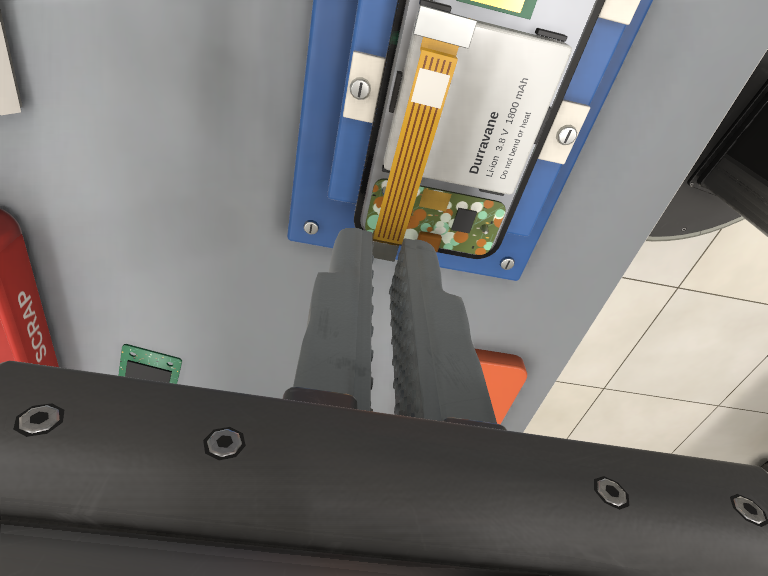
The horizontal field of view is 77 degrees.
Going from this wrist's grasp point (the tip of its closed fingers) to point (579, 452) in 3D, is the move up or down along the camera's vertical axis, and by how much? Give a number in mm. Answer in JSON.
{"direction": "down", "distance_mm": 32}

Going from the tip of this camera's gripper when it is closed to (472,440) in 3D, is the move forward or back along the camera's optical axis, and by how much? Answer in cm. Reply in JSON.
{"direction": "back", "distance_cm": 8.6}

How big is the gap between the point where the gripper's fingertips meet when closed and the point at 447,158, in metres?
0.041

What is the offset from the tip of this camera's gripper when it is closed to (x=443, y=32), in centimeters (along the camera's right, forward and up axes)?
(1.5, -3.8, 5.3)

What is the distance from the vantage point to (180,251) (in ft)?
0.742

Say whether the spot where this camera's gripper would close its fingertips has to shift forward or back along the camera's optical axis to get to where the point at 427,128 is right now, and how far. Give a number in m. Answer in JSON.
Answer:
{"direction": "back", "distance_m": 0.027}

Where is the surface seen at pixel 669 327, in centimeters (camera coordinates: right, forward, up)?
(79.2, 133.1, -11.0)

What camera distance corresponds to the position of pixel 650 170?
0.203 m

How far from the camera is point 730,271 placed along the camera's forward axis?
3.992 ft

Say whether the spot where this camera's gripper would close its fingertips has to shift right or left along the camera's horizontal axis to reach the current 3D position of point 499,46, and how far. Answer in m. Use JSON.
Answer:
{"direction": "right", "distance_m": 0.034}

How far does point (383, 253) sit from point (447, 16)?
0.222 feet

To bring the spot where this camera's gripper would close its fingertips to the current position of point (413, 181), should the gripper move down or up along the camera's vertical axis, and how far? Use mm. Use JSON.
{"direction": "up", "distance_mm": 21}

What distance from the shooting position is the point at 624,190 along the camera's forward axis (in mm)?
208

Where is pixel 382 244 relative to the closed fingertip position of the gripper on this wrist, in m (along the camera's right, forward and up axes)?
(0.000, -0.002, 0.005)

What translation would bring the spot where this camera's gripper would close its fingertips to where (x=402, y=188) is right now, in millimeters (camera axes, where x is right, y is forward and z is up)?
(6, -17, 20)

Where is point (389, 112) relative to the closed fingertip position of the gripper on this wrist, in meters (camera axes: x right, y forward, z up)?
(0.003, 0.002, 0.048)

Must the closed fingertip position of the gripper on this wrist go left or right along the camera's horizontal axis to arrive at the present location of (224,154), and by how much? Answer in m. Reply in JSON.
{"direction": "left", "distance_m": 0.065}

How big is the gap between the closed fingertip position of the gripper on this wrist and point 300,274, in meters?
0.091
